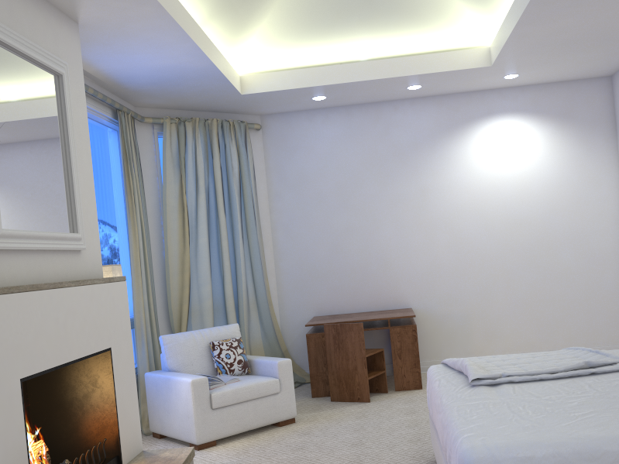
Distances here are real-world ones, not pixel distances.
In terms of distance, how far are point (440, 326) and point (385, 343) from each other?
20.7 inches

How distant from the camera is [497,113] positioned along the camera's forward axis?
6199mm

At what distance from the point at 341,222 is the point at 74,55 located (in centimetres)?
316

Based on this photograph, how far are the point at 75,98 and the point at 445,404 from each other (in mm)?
2419

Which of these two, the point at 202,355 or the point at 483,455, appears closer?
the point at 483,455

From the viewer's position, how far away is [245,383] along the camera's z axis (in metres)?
4.52

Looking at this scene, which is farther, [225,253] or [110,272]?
[225,253]

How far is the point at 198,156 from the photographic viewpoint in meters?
5.87

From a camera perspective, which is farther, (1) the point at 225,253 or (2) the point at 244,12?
(1) the point at 225,253

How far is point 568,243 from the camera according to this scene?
6098 millimetres

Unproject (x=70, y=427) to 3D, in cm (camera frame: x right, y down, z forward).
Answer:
(-121, 99, 348)

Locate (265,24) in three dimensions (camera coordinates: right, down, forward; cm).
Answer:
(-34, -158, 534)

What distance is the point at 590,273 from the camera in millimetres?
6068

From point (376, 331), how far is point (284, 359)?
66.7 inches

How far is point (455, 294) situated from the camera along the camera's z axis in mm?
6187

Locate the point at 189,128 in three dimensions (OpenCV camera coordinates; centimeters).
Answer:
(-101, -87, 586)

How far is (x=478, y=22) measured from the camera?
211 inches

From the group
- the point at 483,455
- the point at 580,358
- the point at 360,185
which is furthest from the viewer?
the point at 360,185

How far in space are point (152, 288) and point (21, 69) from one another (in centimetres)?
252

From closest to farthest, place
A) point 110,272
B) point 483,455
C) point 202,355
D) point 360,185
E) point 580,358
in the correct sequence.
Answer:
point 483,455 < point 580,358 < point 110,272 < point 202,355 < point 360,185

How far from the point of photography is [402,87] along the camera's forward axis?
5.85 meters

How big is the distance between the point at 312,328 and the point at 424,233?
1.35 metres

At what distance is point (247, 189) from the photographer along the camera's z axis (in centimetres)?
612
